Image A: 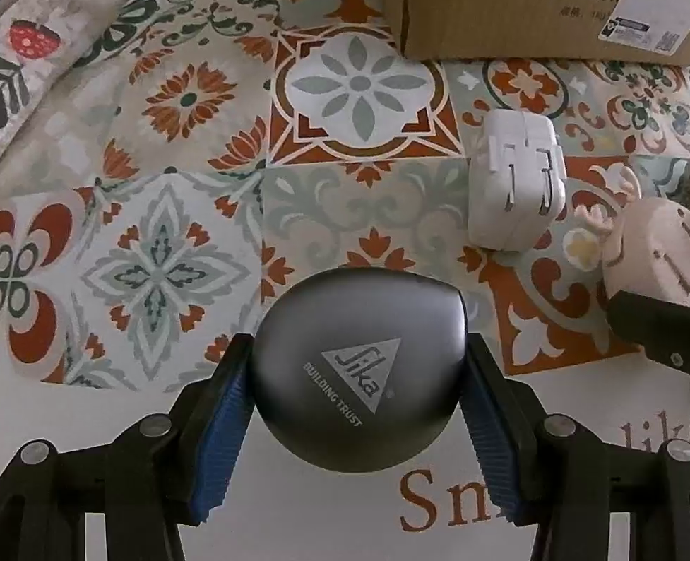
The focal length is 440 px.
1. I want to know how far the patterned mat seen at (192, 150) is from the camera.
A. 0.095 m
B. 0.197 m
B.
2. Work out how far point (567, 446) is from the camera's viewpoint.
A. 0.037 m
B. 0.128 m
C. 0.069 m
C.
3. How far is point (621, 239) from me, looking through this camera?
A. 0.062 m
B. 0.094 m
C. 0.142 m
C.
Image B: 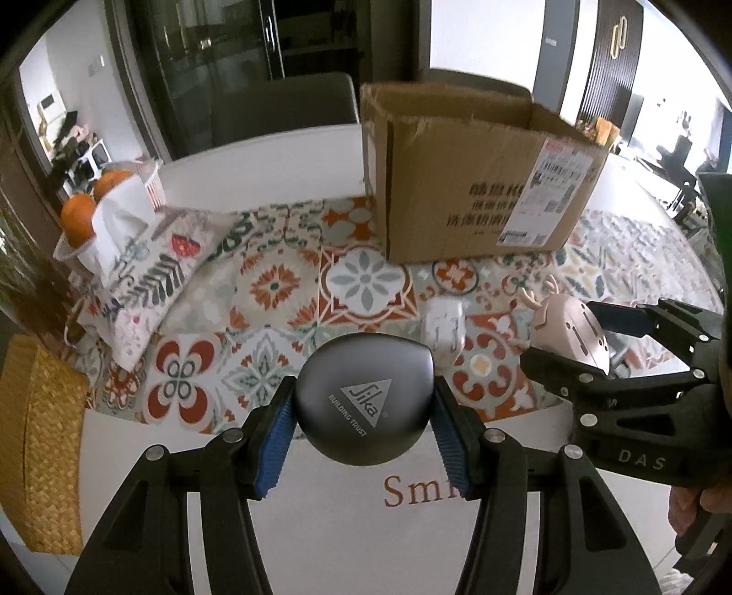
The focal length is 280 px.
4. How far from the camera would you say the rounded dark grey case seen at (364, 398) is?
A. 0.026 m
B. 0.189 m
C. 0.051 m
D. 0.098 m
D.
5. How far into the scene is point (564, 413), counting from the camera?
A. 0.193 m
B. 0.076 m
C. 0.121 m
A.
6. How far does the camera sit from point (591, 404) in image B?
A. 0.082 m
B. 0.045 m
A.
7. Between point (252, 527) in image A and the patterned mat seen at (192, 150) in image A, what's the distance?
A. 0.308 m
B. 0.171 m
B.
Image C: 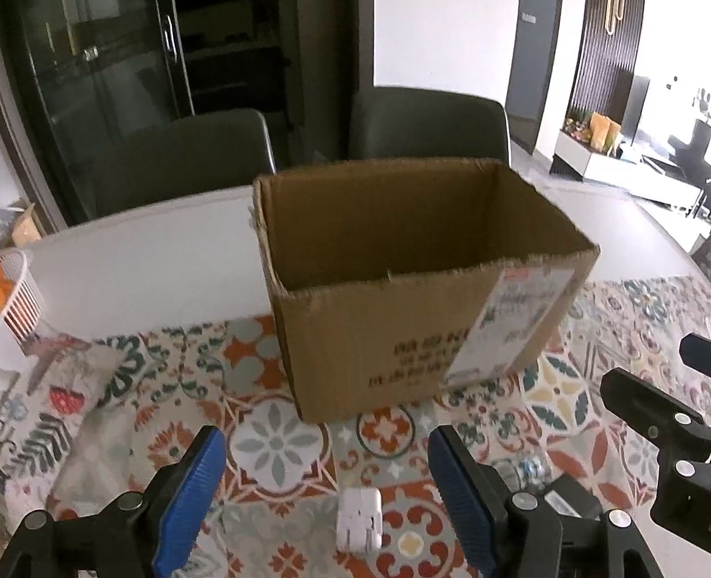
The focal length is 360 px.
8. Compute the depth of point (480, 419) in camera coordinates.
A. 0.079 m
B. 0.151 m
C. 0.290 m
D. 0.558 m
C.
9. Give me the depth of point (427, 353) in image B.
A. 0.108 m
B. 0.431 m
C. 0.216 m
A.
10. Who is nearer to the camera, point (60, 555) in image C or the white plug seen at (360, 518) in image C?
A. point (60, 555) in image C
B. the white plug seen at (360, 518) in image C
A.
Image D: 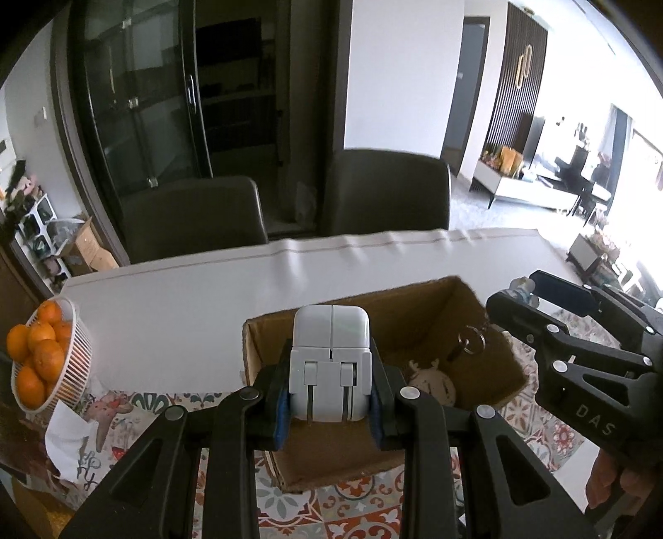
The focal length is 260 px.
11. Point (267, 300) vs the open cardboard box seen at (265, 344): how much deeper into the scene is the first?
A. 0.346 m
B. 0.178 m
B.
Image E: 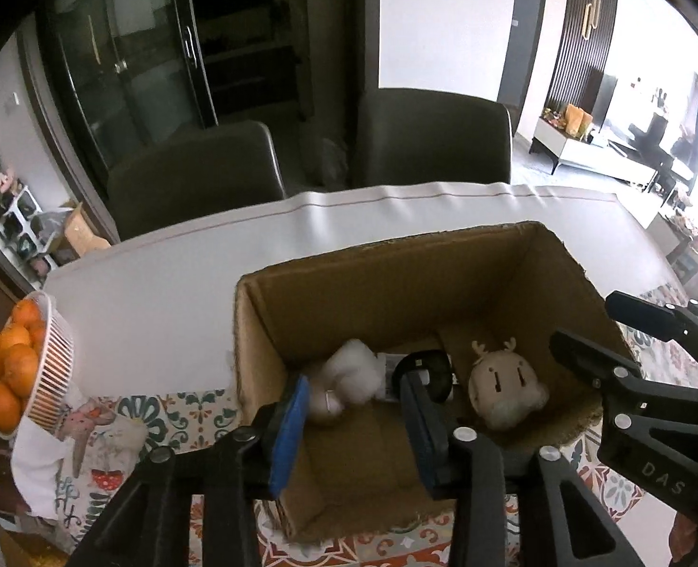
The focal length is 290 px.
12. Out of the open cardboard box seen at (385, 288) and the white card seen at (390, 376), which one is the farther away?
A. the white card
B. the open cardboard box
A.
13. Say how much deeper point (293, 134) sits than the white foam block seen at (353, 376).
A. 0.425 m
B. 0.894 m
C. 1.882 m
C.
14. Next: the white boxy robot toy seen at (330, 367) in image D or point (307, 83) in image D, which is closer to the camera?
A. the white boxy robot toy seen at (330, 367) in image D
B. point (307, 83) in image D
A.
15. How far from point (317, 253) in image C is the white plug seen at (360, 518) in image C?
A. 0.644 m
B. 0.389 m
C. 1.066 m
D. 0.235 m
D.
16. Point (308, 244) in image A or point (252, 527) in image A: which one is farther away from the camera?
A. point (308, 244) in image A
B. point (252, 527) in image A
A.
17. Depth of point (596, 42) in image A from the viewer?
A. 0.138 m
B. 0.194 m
B.
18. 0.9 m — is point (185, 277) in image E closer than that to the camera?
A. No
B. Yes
B.
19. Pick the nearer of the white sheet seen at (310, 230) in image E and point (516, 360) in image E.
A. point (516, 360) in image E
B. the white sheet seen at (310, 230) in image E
A.
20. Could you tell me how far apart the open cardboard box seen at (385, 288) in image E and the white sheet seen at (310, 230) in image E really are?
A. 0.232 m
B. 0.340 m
A.
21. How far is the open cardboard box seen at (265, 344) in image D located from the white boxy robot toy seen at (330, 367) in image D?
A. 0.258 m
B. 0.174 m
B.
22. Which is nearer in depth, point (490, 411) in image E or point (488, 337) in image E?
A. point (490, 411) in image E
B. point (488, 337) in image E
A.
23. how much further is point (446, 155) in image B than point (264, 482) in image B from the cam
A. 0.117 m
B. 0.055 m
A.
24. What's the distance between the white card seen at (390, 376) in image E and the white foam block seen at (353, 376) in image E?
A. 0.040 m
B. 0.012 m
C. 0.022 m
A.
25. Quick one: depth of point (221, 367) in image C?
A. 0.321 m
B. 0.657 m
A.
